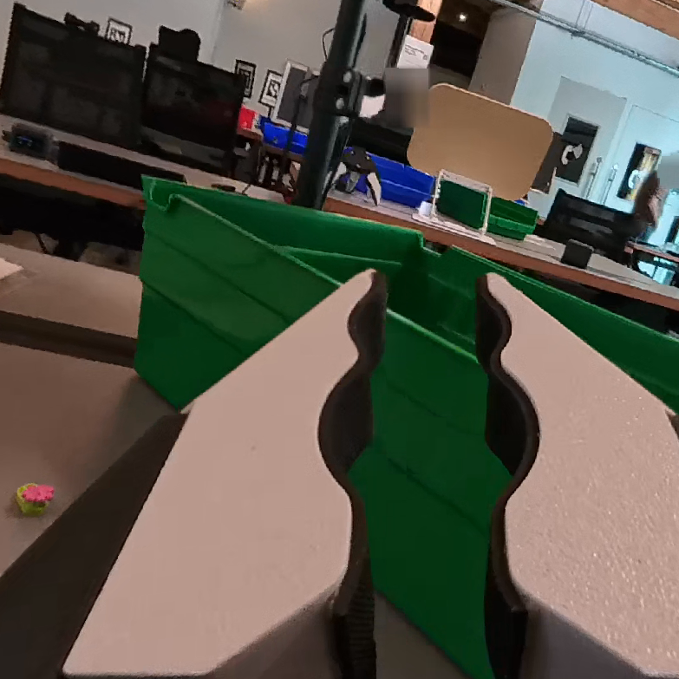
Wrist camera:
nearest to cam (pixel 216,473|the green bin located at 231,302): Pixel 216,473
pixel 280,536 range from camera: 8 cm
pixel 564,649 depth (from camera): 7 cm
